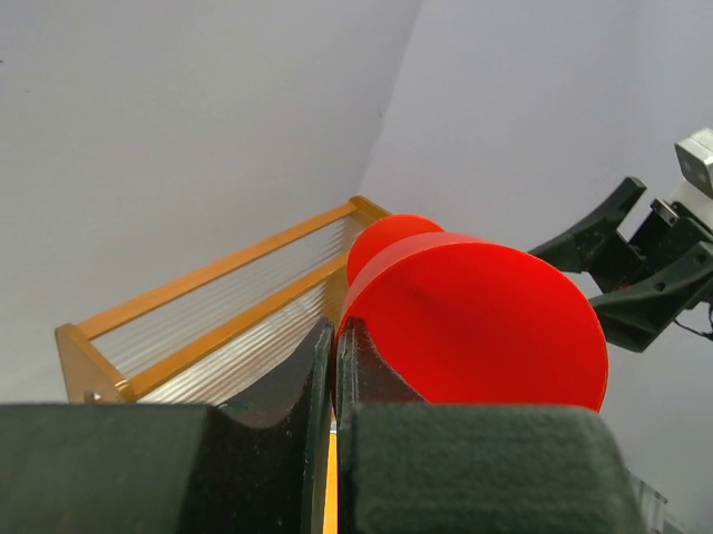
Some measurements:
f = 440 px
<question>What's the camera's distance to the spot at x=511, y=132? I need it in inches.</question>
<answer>approximately 29.6 in</answer>
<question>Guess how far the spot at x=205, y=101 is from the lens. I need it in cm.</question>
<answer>approximately 53.8 cm</answer>
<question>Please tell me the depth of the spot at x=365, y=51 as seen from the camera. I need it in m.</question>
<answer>approximately 0.727 m</answer>
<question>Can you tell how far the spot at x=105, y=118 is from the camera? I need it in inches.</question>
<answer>approximately 17.8 in</answer>
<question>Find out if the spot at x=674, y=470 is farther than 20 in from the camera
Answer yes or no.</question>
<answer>yes</answer>
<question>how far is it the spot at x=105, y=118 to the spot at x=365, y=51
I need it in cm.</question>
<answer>approximately 44.2 cm</answer>
